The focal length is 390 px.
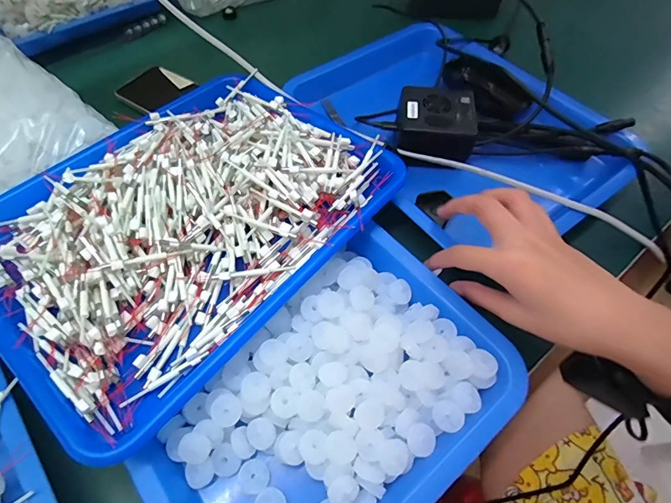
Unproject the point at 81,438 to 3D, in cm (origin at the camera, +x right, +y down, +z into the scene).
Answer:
(-15.4, 11.3, 22.6)

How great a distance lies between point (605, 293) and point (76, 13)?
70.3cm

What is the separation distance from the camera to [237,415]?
0.269 meters

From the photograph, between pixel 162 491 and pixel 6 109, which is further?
pixel 6 109

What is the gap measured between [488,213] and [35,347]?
1.114ft

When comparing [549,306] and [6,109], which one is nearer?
[549,306]

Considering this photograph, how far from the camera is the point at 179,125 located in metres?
0.369

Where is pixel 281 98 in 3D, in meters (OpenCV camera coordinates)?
(-0.056, -0.158, 0.400)

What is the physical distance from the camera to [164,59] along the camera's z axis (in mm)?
555

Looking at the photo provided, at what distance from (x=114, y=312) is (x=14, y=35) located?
504 mm

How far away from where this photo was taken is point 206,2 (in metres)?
0.564

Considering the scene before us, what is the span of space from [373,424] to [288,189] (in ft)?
0.636

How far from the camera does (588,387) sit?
0.327 meters

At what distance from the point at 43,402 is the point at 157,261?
115mm

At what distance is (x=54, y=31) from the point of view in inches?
20.29

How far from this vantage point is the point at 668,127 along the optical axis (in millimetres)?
488

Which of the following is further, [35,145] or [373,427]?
[35,145]

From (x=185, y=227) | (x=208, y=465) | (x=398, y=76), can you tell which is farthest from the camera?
(x=398, y=76)

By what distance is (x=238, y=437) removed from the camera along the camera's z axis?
274 millimetres

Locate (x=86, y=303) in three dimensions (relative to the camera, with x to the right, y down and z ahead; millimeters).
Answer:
(-178, 37, 266)

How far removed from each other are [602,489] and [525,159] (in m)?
0.386

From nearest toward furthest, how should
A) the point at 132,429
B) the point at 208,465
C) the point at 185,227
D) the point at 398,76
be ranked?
the point at 132,429 → the point at 208,465 → the point at 185,227 → the point at 398,76

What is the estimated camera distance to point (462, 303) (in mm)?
323
